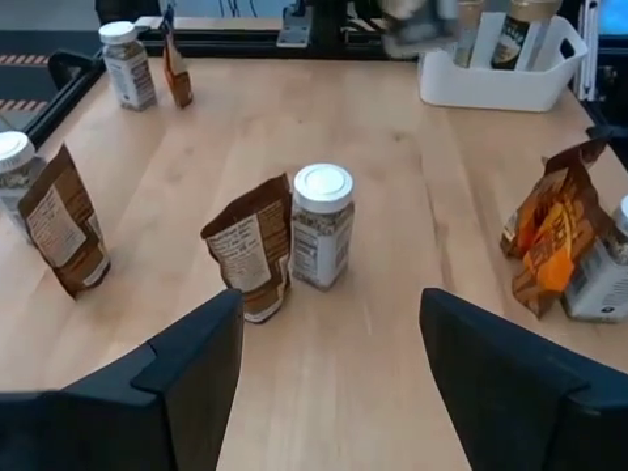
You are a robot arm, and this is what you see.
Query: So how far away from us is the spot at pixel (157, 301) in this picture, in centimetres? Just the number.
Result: 36.9
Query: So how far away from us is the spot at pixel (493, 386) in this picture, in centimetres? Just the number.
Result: 7.5
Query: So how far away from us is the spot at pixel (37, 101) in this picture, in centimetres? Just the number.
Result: 225.6
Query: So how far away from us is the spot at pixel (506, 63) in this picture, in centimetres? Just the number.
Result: 60.9
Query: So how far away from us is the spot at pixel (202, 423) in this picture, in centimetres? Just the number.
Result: 7.4
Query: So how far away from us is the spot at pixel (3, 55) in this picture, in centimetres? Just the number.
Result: 264.5
